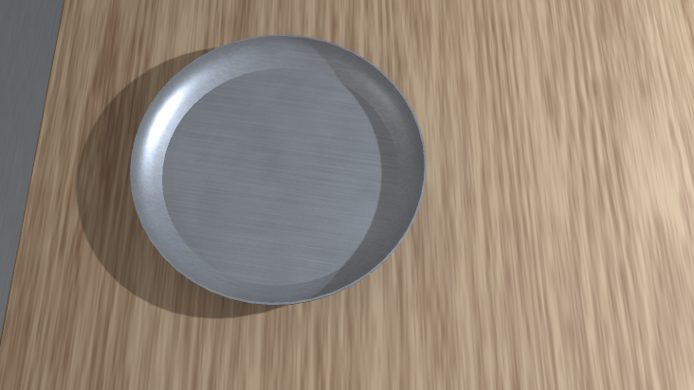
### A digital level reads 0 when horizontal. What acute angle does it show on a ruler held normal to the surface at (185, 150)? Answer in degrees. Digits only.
90

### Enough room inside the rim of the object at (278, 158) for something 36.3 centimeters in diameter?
no

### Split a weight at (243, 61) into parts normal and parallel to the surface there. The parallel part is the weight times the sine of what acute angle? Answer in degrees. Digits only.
38

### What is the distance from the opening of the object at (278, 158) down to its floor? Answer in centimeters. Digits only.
1.5

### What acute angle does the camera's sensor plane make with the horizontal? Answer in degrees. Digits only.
22

